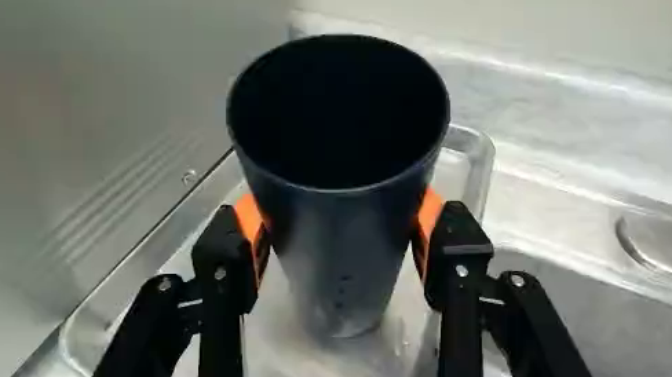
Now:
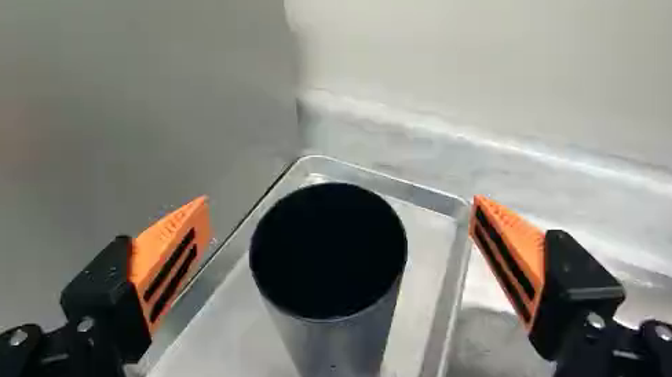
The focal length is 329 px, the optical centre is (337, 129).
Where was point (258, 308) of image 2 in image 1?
hidden
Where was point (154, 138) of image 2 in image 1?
[96, 27]
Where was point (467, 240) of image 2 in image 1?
[484, 175]
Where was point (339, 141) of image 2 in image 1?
hidden
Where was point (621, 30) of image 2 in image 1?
out of view
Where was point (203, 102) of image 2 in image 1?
out of view
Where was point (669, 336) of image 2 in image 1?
on the gripper
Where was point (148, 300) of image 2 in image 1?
on the gripper
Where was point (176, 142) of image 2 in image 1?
[130, 39]
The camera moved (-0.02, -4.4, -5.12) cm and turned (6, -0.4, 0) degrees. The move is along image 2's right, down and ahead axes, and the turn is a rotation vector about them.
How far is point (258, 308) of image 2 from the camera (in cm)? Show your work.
Match in image 1: hidden, so can't triangulate
Depth by eye ≈ 32.1 cm
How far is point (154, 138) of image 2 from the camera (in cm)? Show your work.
Match in image 1: (96, 27)
Lens distortion: small
With the camera's turn undone = (96, 27) rotated by (-6, 0.4, 0) degrees = (106, 64)
Disparity in y = 64 − 138 = -74 px
Pixels from centre = 64 − 129 = -65 px
Depth = (focal length × move down − pixels from centre × move ahead) / disparity = (329 × (-4.4) − (-65) × (-5.12)) / (-74) = (-1447.6 − 332.8) / (-74) = -1780.4 / (-74) = 24.1 cm
